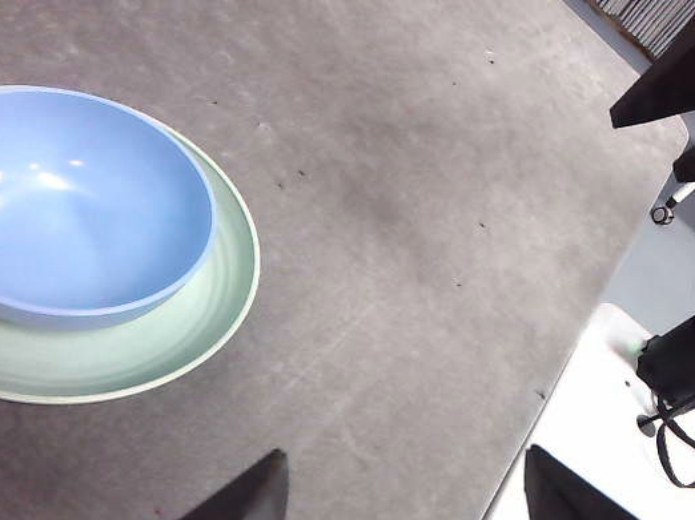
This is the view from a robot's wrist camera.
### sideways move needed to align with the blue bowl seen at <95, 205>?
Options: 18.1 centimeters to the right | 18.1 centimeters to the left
18.1 centimeters to the left

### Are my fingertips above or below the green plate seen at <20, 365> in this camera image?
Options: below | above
below

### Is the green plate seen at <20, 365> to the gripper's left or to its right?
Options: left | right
left

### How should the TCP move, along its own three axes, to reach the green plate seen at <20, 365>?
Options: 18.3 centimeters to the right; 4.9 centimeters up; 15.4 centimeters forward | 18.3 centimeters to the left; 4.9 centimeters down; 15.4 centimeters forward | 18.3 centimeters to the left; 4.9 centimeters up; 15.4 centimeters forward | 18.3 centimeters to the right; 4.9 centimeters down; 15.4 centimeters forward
18.3 centimeters to the left; 4.9 centimeters down; 15.4 centimeters forward

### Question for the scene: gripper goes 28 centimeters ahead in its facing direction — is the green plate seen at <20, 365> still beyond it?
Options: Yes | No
No

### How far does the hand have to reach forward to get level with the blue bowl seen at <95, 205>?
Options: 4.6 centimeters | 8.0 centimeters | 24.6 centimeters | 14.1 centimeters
24.6 centimeters

